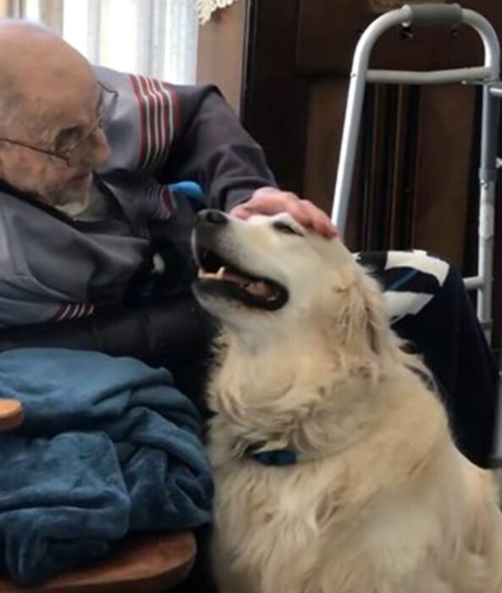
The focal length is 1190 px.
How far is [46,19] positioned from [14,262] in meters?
1.50

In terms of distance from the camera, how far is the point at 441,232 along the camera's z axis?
299cm

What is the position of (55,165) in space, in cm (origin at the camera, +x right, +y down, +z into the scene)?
(-25, -17, 152)

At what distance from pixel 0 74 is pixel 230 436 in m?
0.54

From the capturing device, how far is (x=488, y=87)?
2344 millimetres

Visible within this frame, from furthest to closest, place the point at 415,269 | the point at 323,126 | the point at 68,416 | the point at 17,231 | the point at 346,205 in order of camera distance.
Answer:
the point at 323,126, the point at 346,205, the point at 415,269, the point at 17,231, the point at 68,416

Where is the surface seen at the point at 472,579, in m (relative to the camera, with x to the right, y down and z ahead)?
(0.29, 0.38, 1.57)

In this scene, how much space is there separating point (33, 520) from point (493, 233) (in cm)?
166

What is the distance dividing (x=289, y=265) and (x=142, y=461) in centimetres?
34

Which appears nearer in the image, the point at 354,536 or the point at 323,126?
the point at 354,536

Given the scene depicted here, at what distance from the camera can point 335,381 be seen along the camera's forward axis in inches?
58.2

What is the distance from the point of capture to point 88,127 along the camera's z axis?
1.52 metres

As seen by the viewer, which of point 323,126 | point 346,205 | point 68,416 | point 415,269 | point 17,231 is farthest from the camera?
point 323,126

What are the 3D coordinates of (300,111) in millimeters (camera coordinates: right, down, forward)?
(114, -431, 2762)

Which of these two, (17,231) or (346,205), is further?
(346,205)

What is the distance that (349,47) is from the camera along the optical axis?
274 cm

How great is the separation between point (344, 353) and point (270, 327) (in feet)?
0.33

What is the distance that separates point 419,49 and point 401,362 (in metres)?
1.43

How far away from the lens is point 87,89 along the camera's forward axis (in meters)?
1.51

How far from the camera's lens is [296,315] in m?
1.48

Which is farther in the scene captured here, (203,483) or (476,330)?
(476,330)

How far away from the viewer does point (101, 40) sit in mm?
2945

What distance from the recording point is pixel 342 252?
4.95 feet
